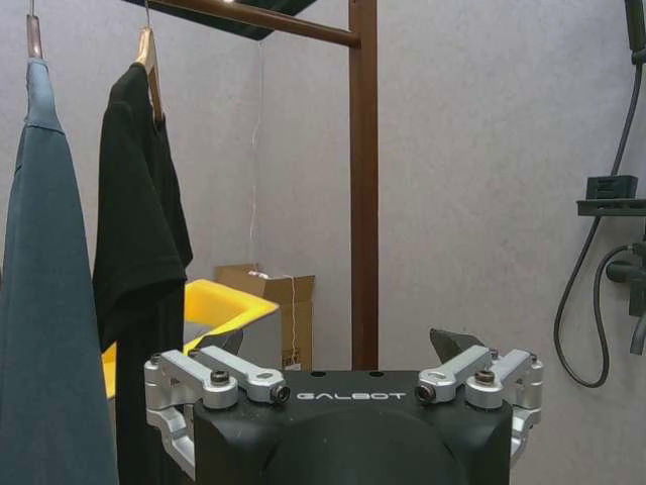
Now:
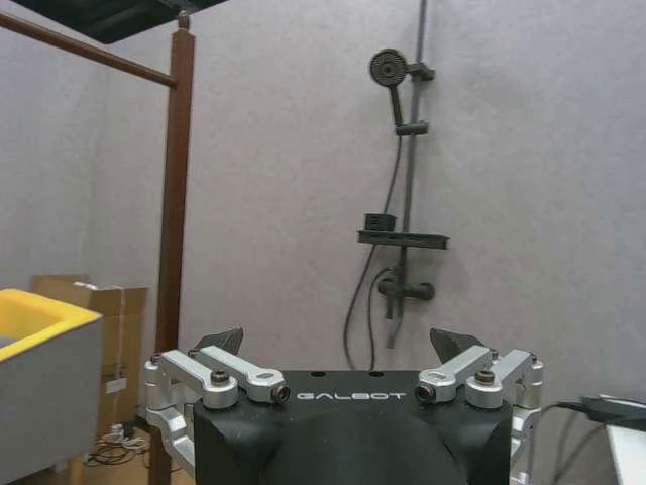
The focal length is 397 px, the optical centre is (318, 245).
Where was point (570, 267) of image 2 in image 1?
out of view
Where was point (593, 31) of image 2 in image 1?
out of view
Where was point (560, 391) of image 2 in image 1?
out of view
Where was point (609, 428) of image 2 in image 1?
out of view
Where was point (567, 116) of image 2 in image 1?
out of view
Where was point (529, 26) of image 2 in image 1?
out of view
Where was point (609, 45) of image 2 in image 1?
out of view
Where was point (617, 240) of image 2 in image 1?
out of view
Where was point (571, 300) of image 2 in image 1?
out of view
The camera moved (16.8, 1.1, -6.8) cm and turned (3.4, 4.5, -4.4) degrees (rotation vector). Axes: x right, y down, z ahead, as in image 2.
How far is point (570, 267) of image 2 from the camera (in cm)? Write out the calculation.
Match in image 1: out of view, so can't triangulate
Estimated depth: about 110.0 cm
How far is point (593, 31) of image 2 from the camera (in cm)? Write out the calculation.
Match in image 1: out of view, so can't triangulate
Estimated depth: about 108.3 cm
